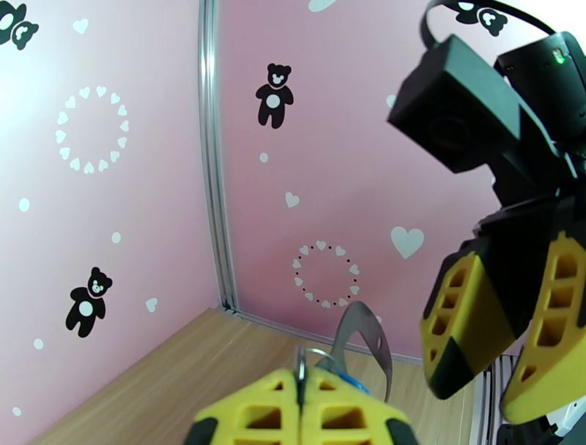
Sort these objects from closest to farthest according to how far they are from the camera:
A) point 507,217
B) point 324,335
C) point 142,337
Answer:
1. point 507,217
2. point 142,337
3. point 324,335

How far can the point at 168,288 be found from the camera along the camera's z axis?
0.676 metres

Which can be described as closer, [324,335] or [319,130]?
[319,130]

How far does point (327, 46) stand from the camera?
1.780 feet

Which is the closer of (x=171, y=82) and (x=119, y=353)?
(x=119, y=353)

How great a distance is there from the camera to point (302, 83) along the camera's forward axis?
1.948 feet

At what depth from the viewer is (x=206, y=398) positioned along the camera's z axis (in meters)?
0.501

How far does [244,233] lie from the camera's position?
778 millimetres

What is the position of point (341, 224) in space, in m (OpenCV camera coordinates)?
(0.088, -0.012, 0.649)

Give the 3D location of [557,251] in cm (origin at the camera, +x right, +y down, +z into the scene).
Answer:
(9.8, 0.8, 8.3)

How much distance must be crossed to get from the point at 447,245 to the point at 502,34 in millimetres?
439

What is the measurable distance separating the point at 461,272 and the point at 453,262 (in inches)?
0.45

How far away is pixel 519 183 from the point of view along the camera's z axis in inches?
4.52

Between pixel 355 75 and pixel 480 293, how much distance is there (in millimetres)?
540

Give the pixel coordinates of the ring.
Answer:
(300,363)

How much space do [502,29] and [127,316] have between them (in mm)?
956

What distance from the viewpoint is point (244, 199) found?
2.453 ft

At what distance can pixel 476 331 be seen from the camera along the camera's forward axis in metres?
0.109
